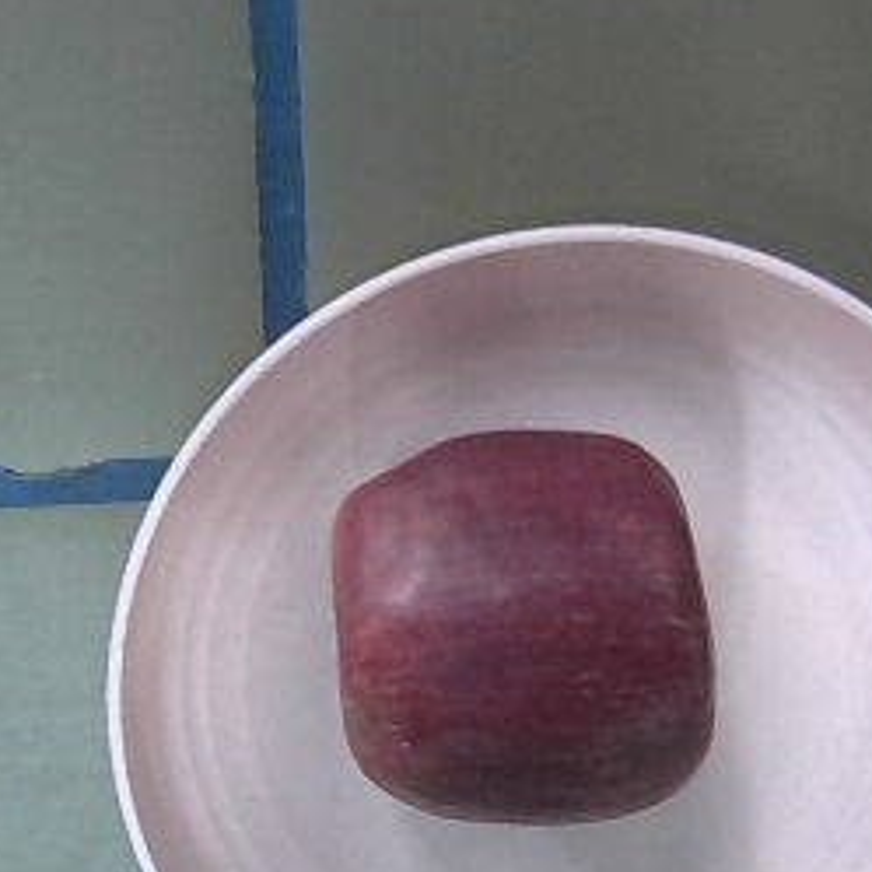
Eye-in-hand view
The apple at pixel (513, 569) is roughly 6.5 centimetres across.
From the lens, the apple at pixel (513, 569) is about 28.1 centimetres away.
